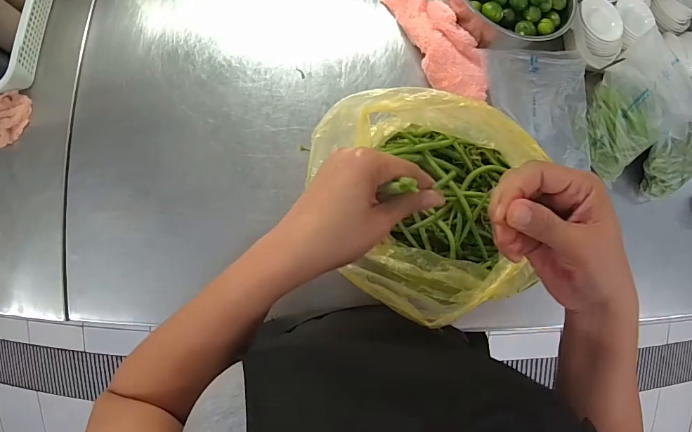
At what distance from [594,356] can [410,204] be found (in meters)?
0.195

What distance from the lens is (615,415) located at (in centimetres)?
29.1

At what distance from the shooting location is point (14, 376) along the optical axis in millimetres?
1423

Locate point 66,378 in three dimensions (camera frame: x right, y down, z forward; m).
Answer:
(-1.201, 0.658, 1.459)

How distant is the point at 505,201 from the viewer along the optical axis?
25.2cm

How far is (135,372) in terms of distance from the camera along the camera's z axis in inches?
12.07

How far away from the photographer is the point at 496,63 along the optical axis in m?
0.524

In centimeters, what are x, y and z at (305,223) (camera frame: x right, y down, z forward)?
(-2.8, 0.5, 29.6)

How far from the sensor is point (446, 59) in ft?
1.727

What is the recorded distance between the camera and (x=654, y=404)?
1461mm

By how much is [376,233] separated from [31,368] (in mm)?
1973

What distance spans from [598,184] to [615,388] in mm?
176

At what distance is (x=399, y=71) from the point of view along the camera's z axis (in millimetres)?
567

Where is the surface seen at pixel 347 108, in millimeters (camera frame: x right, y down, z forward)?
(1, -92, 364)

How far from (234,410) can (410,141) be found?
1.052ft

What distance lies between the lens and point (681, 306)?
0.628 meters
